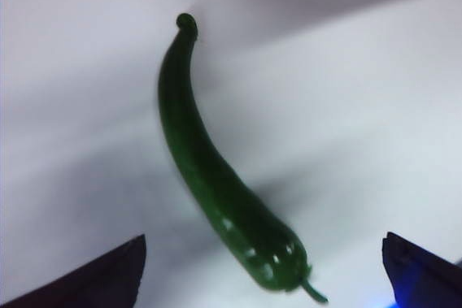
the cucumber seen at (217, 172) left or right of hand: left
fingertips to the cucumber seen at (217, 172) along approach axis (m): 0.05
